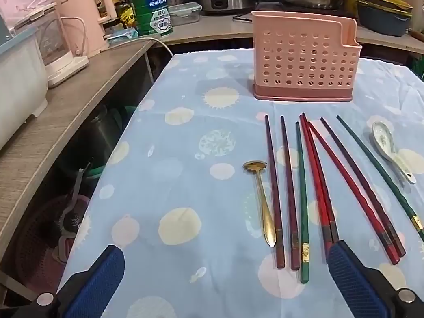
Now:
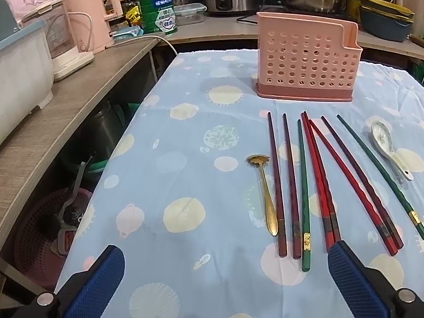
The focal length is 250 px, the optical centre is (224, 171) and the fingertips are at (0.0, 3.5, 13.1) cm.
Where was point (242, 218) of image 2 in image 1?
[239, 228]
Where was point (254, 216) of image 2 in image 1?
[251, 226]
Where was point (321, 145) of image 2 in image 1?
[320, 148]
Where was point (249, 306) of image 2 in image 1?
out of view
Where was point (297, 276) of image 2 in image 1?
[295, 288]
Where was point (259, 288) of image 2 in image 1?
[257, 300]
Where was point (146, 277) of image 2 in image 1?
[143, 290]
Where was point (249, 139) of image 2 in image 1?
[246, 144]
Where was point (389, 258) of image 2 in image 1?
[390, 267]
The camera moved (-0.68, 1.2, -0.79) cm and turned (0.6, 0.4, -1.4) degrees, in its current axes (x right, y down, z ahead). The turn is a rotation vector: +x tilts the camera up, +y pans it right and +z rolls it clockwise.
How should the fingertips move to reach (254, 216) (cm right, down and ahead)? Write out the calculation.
In image 1: (251, 226)
Lens distortion: too large to triangulate
Depth ≈ 25.8 cm
Right of the camera = (x - centre x) * depth / focal length = (254 - 224) * 25.8 / 250 = 3.1 cm
Down from the camera = (y - centre y) * depth / focal length = (216 - 171) * 25.8 / 250 = 4.6 cm
Offset = (right, down, depth) - fingertips = (3.1, 4.6, 25.8) - (0.0, 3.5, 13.1) = (3.1, 1.1, 12.7) cm
Is that point where the fingertips would close? no
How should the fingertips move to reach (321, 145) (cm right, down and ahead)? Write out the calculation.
In image 1: (320, 148)
Lens distortion: small
Without the rotation = (320, 148) rotated by (-0.6, -0.4, 1.4) degrees = (318, 153)
Disparity in y = 153 - 145 = 8 px, too small to triangulate
Depth ≈ 32.9 cm
Right of the camera ≈ 13.6 cm
Down from the camera ≈ -3.6 cm
Offset = (right, down, depth) - fingertips = (13.6, -3.6, 32.9) - (0.0, 3.5, 13.1) = (13.6, -7.1, 19.8) cm
Is that point where the fingertips would close? no
